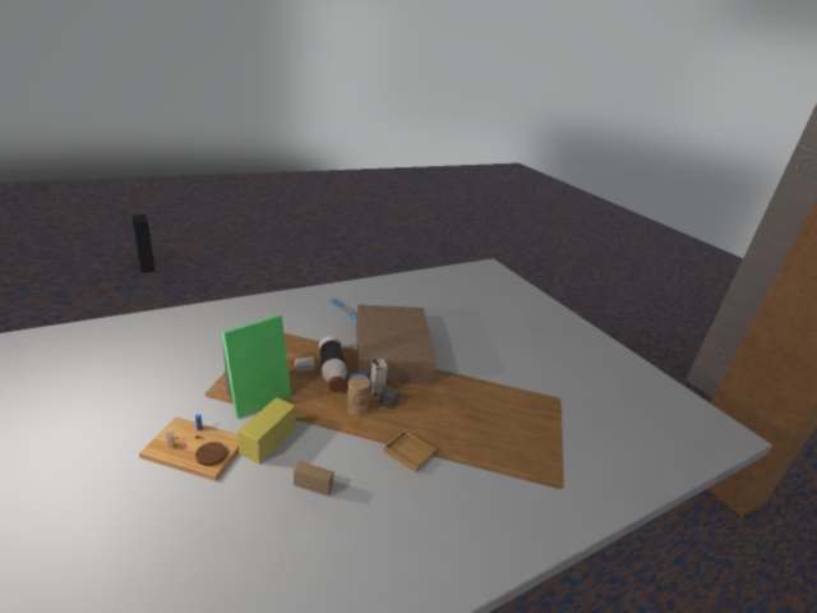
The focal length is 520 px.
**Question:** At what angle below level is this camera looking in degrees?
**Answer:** 29

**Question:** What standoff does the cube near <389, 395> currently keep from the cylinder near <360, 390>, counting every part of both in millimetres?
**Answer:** 24

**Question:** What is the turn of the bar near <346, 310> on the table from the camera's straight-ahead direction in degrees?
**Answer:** 48

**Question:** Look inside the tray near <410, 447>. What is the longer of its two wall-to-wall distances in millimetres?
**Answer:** 65

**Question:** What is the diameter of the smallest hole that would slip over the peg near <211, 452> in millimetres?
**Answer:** 47

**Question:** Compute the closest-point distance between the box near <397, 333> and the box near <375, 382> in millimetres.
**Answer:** 15

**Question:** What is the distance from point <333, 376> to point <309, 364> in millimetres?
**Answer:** 87

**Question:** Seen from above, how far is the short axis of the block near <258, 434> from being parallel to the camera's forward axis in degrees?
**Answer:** 64

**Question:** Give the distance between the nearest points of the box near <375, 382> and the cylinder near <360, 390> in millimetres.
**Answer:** 29

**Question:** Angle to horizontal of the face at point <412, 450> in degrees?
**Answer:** 1

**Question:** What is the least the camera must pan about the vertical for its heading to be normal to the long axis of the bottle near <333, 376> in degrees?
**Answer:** 78

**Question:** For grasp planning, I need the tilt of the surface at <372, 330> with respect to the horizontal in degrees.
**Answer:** 0

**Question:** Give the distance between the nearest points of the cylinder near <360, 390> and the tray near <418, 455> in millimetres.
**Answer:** 85

